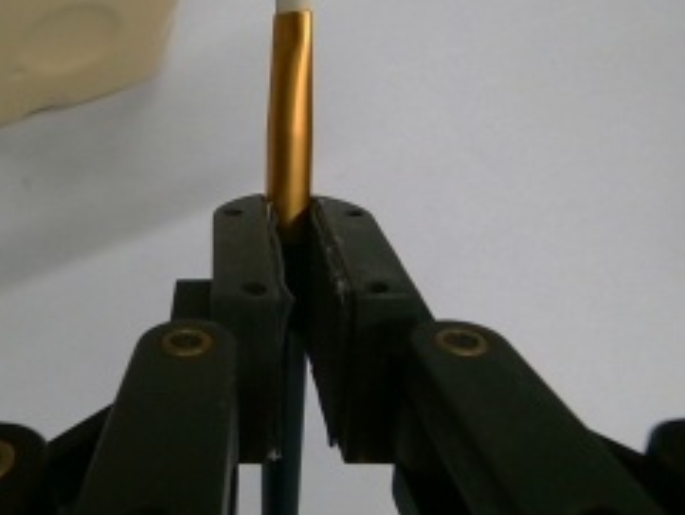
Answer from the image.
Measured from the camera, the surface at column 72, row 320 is 0.175 m away.
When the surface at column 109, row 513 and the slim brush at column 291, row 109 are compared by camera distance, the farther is the slim brush at column 291, row 109.
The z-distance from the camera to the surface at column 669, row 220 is 0.281 m.
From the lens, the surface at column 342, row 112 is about 0.230 m away.
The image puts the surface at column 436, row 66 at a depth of 0.253 m.
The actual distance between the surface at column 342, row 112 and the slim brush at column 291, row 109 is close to 0.122 m.
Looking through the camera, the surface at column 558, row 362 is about 0.240 m away.
